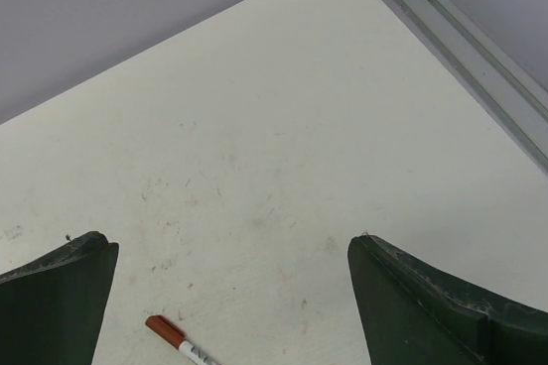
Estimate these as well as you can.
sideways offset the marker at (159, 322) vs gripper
left by 6.7 centimeters

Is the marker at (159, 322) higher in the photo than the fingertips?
no

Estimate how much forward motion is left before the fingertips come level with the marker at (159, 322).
7.1 centimeters

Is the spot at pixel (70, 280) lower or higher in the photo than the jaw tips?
lower

